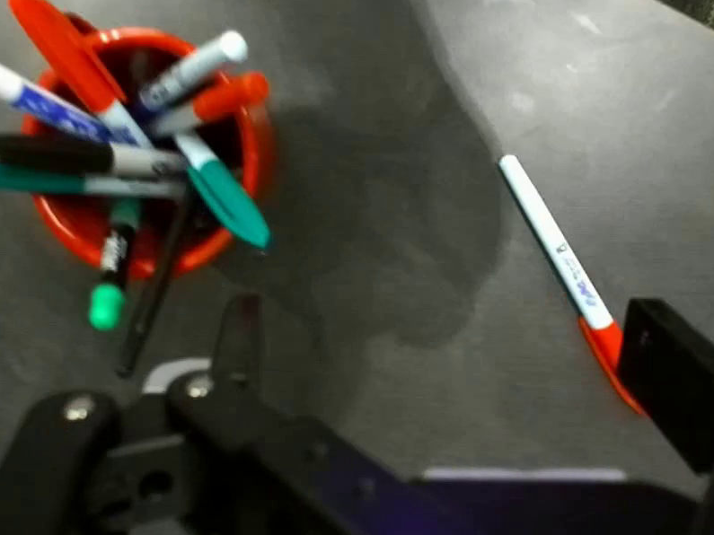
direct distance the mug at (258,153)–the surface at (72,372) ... 7 inches
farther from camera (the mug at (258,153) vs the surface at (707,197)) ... The surface at (707,197)
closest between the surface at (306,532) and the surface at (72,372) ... The surface at (306,532)
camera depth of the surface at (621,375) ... 7 inches
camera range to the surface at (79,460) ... 4 inches
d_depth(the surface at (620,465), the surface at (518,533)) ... 10 inches
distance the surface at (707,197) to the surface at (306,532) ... 11 inches
